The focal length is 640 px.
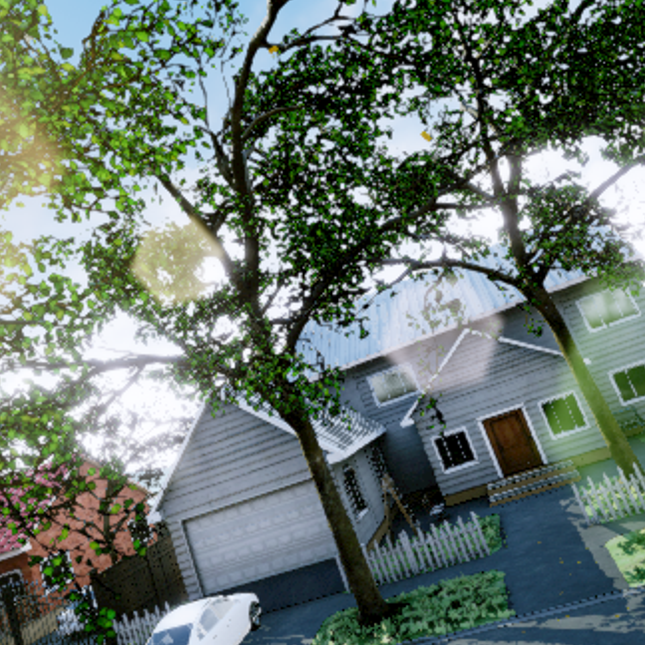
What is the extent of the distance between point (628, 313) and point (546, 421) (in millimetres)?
6027

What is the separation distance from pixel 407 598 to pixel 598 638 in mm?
5601

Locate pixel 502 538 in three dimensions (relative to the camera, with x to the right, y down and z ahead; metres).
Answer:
(4.81, 5.80, 17.81)

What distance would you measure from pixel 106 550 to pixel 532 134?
40.1ft

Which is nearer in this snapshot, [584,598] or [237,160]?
[584,598]

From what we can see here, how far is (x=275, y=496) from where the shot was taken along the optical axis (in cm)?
2050

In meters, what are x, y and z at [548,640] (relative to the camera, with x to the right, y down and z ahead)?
(3.83, 5.41, 11.40)

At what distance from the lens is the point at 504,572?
15246 mm

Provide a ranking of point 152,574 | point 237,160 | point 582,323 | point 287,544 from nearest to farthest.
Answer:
point 237,160 → point 287,544 → point 152,574 → point 582,323

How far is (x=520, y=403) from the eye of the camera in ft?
77.1

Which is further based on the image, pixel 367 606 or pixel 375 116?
pixel 375 116

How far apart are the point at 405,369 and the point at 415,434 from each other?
9.08ft

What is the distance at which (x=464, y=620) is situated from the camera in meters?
13.5

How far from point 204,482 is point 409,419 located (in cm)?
794

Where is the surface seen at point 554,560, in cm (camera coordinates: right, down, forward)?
(517, 532, 1491)

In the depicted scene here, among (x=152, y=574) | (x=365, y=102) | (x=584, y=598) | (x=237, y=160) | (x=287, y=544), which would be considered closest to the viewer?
(x=584, y=598)

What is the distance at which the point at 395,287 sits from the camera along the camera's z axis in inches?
1281

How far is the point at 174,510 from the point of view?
69.6ft

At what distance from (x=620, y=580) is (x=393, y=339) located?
1566 cm

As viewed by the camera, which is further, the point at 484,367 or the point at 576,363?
the point at 484,367

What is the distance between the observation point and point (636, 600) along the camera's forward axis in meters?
11.8

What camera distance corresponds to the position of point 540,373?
23.4 m

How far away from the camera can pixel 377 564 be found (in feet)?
58.0
